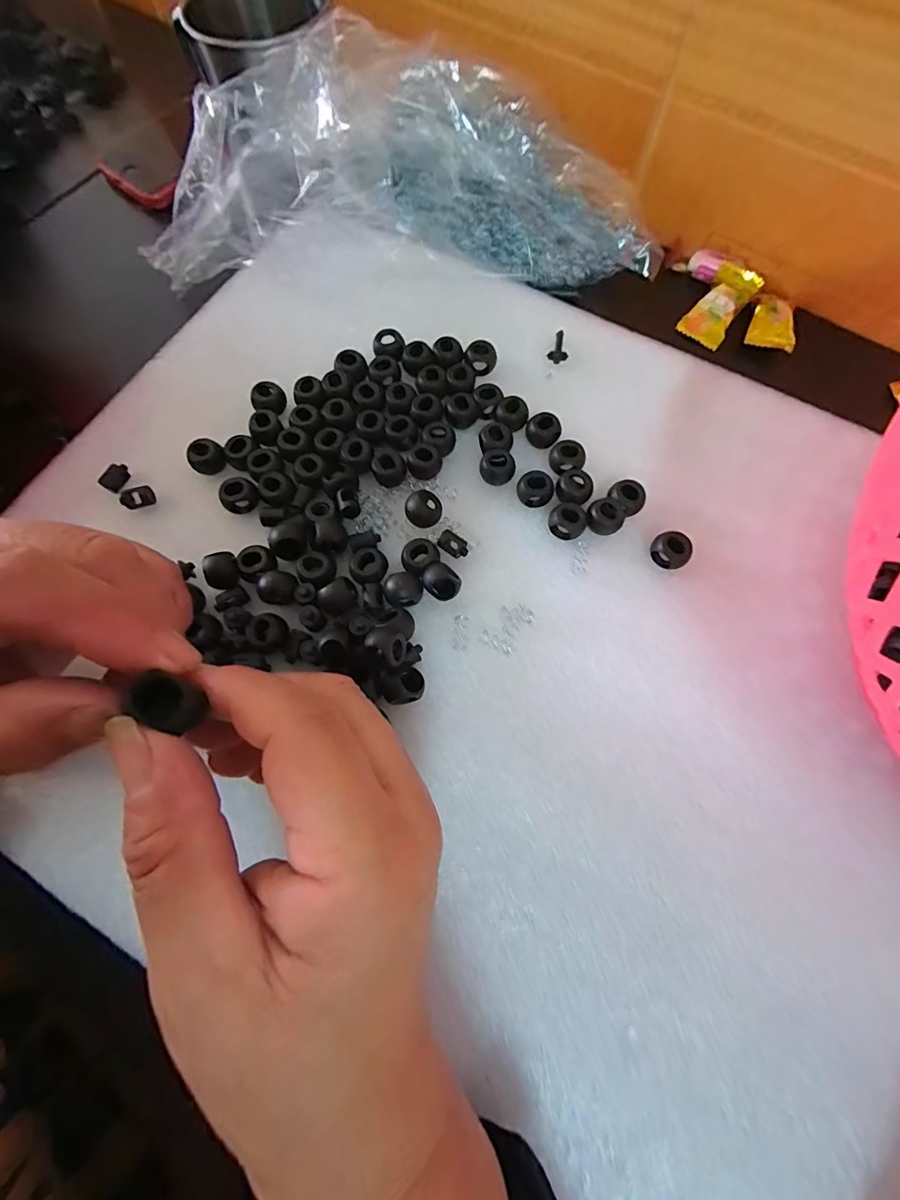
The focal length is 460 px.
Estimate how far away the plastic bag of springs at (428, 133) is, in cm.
26.0
